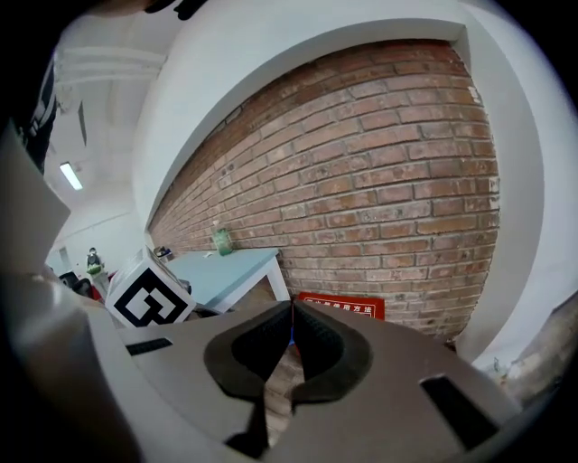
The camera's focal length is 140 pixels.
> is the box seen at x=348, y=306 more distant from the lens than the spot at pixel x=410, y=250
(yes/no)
yes
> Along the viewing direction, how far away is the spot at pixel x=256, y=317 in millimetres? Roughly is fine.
77 mm
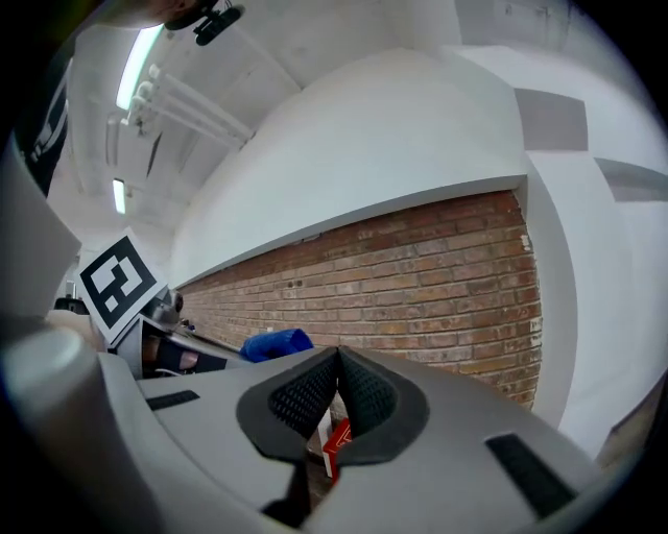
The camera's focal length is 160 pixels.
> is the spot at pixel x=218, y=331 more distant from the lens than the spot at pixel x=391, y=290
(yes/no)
yes
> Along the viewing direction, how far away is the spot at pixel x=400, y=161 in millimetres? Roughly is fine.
526 mm
